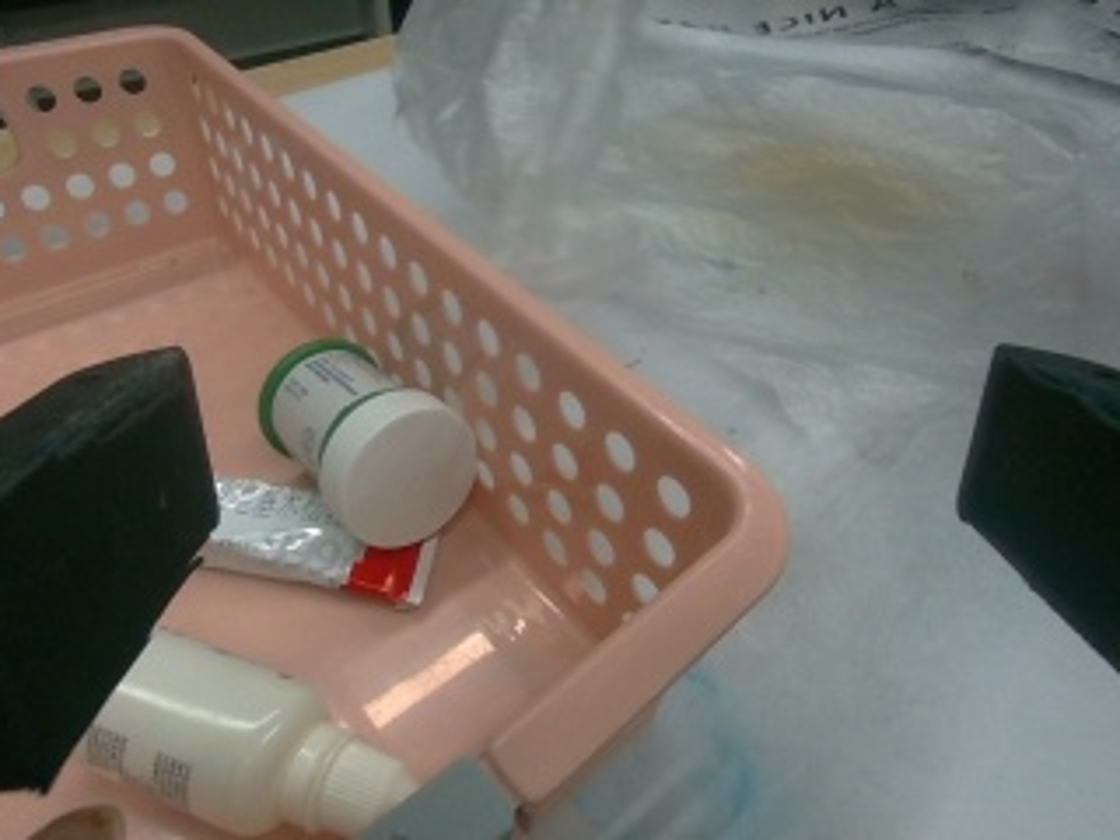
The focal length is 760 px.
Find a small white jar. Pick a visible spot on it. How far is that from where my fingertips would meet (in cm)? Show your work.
Where the fingertips would meet: pixel (584, 388), depth ~ 10.8 cm
Small white jar: pixel (372, 432), depth ~ 18.2 cm
Forward = object depth - fingertip depth = 18.2 - 10.8 = 7.4 cm
Right of the fingertips ~ -4.7 cm
Down from the fingertips ~ 0.7 cm
Straight-line distance = sqrt(forward**2 + right**2 + down**2) = sqrt(7.4**2 + (-4.7)**2 + 0.7**2) = 8.8 cm
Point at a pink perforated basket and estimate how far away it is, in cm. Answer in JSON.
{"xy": [180, 225], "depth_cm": 30.9}
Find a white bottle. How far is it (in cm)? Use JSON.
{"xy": [211, 729], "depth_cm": 15.3}
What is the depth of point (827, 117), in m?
0.422
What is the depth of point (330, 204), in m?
0.220
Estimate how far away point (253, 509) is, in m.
0.208
